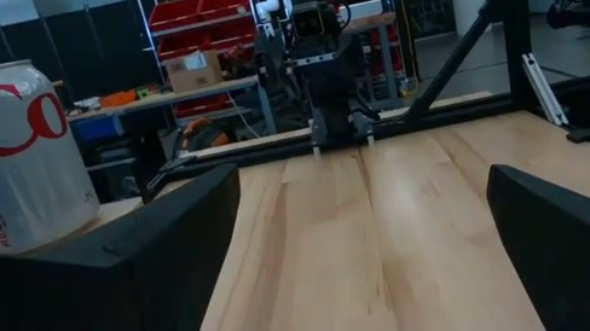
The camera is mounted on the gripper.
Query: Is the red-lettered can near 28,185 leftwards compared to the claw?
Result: yes
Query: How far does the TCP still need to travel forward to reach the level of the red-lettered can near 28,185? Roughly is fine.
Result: about 0.12 m
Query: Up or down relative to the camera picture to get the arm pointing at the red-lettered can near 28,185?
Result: down
